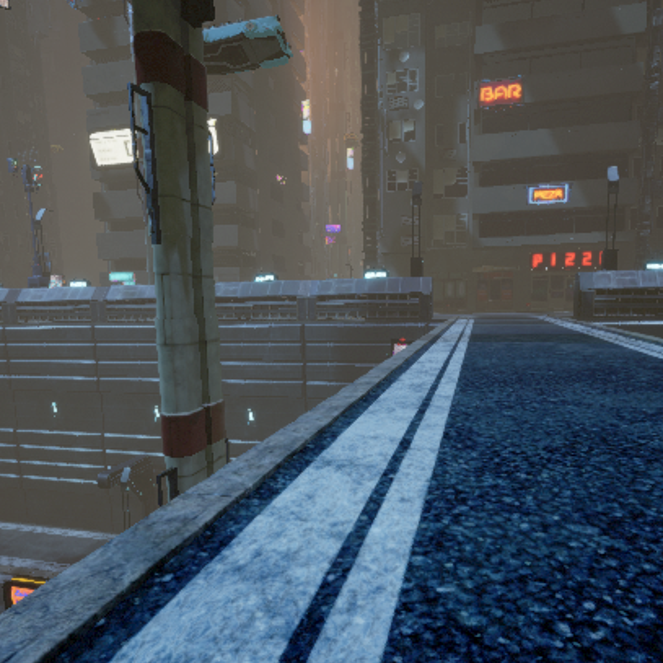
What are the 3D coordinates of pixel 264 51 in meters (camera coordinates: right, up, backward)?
(-2.55, 10.77, -21.50)

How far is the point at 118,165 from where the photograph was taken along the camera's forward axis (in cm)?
4054

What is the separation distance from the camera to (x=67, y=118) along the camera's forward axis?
274 feet

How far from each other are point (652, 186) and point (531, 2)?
12563mm

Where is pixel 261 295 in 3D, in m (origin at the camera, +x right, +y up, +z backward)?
(-3.47, 1.67, -26.61)

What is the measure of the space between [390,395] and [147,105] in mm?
10701

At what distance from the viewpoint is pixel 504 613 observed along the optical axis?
4.64 ft

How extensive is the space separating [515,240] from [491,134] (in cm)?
637

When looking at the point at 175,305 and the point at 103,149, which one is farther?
the point at 103,149

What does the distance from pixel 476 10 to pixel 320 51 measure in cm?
4275

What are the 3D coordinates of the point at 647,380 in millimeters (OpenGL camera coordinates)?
(3394, -542, -5455)

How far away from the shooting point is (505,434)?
3.40 metres

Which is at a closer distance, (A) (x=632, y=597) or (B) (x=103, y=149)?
(A) (x=632, y=597)

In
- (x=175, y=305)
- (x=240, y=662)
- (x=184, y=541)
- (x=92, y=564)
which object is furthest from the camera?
(x=175, y=305)

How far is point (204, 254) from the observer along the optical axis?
47.5 feet

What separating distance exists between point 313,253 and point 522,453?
65.4 meters

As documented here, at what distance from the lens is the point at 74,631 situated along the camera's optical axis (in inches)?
54.3

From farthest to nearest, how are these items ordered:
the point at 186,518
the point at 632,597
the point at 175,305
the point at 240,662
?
the point at 175,305, the point at 186,518, the point at 632,597, the point at 240,662

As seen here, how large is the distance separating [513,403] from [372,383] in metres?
1.59

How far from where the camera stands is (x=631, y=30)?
97.1 feet

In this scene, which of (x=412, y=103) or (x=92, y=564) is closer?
(x=92, y=564)

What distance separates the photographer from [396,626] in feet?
4.51

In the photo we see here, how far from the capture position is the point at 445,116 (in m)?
35.4
